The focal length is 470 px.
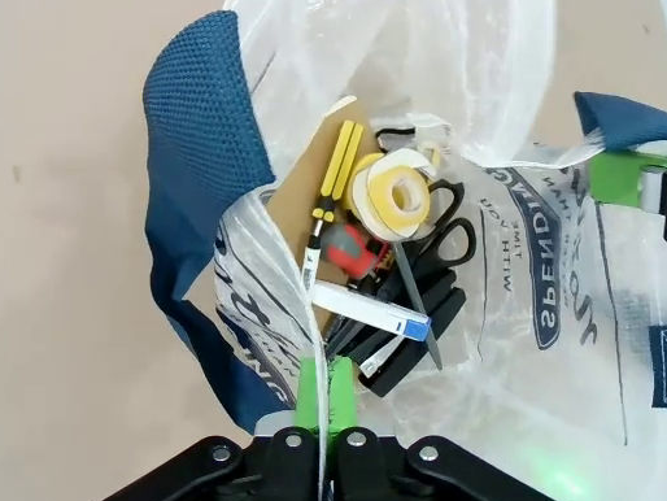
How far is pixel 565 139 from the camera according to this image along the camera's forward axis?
0.46 metres

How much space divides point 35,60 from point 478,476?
395 millimetres

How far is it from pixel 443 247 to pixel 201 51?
29.4 centimetres

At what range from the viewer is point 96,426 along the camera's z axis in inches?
13.76

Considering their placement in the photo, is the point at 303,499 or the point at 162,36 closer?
the point at 303,499

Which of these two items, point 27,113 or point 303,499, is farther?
point 27,113

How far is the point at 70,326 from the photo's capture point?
0.34 metres

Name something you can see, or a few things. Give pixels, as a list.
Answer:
- shopping bag (546,257)

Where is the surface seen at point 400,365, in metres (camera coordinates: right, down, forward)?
(0.053, 0.091, 0.364)

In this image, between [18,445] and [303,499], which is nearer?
[303,499]

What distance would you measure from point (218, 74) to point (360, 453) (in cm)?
9.9

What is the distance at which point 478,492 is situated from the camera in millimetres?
90

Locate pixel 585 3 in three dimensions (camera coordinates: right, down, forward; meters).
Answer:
(0.304, -0.297, 0.455)

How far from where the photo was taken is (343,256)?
34.4 centimetres

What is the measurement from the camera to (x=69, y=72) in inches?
12.27

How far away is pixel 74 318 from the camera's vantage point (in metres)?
0.34

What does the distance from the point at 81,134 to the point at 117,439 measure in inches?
10.07

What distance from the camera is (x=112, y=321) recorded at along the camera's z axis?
346 millimetres
